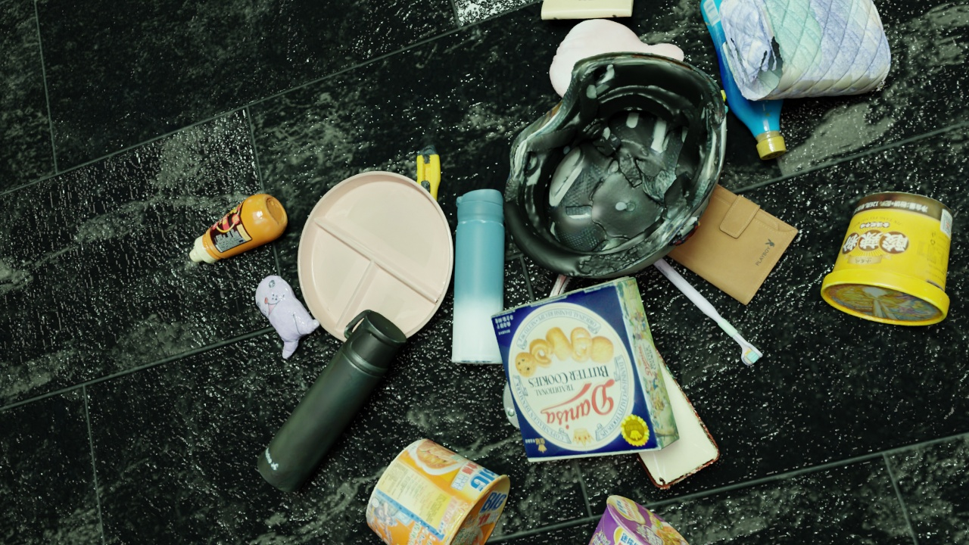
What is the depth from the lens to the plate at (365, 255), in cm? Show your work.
Edges: (406, 177), (406, 336)
True size across the view ≈ 20.9 cm
Size in pixels = 336 - 177 = 159 px
Focal length ≈ 690 px
Distance = focal length * true size / size in pixels = 690 * 20.9 / 159 = 90.7 cm
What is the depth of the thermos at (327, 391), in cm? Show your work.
Edges: (387, 318), (274, 485)
True size across the view ≈ 25.4 cm
Size in pixels = sqrt((387 - 274)^2 + (485 - 318)^2) = 202 px
Distance = focal length * true size / size in pixels = 690 * 25.4 / 202 = 86.8 cm
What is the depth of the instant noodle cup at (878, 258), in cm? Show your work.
Edges: (887, 191), (886, 323)
True size across the view ≈ 14.3 cm
Size in pixels = sqrt((887 - 886)^2 + (323 - 191)^2) = 132 px
Distance = focal length * true size / size in pixels = 690 * 14.3 / 132 = 74.8 cm
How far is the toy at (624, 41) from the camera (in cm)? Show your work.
Edges: (552, 87), (681, 49)
True size across the view ≈ 17.0 cm
Size in pixels = sqrt((681 - 552)^2 + (87 - 49)^2) = 134 px
Distance = focal length * true size / size in pixels = 690 * 17.0 / 134 = 87.5 cm
